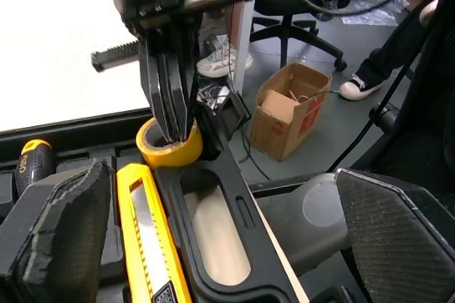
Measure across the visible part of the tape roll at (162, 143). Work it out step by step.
Physical size ≈ 4.5 cm
Endpoints: (136, 143), (201, 143)
Size in pixels = 201 - 136 = 65 px
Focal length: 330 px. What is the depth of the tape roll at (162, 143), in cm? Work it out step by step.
Distance = focal length * physical size / size in pixels = 330 * 4.5 / 65 = 22.8 cm
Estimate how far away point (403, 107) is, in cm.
50.9
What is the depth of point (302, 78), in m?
1.317
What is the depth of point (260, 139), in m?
1.299
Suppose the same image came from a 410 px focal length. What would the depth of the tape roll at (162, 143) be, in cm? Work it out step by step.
Distance = focal length * physical size / size in pixels = 410 * 4.5 / 65 = 28.4 cm
